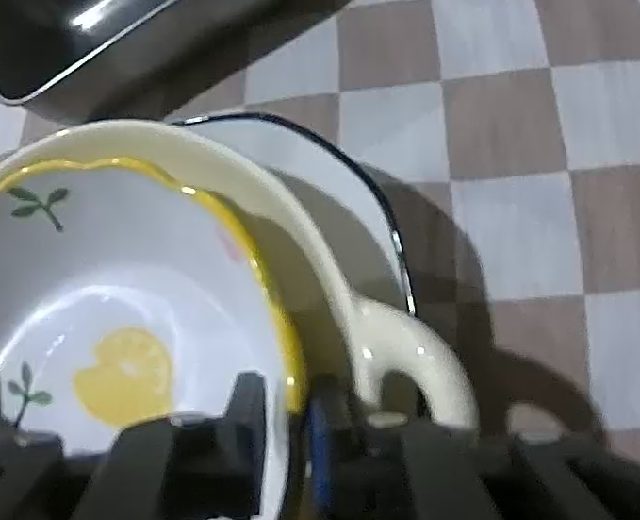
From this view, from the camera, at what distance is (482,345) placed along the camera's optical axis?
0.208 m

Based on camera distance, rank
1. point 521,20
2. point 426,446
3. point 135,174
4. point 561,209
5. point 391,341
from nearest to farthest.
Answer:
point 426,446, point 391,341, point 135,174, point 561,209, point 521,20

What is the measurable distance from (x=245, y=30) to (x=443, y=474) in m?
0.242

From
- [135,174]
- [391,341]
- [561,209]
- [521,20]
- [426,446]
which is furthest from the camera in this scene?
[521,20]

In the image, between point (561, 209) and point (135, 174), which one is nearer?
point (135, 174)

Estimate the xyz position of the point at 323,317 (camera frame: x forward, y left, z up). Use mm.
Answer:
(156, -1, -13)

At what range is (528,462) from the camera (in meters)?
0.082

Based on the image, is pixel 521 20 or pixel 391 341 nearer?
pixel 391 341

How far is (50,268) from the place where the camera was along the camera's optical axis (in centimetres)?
19.7

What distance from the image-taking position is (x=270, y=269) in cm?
16.2

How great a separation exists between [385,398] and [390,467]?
0.169 ft

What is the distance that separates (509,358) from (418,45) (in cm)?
12.1

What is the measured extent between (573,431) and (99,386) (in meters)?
0.135

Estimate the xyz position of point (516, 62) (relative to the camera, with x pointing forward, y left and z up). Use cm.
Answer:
(23.6, -7.0, 6.9)

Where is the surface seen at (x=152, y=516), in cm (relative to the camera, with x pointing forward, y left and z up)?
(7.0, 1.8, -2.7)

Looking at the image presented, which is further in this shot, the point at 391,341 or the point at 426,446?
the point at 391,341

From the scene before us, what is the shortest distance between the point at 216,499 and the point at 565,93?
0.187m

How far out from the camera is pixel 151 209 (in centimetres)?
18.1

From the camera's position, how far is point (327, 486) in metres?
0.094

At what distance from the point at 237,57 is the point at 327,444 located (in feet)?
0.702

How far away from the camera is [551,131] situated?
0.223 metres

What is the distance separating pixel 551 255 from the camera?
0.210 metres

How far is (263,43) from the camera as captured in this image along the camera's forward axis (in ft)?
0.914
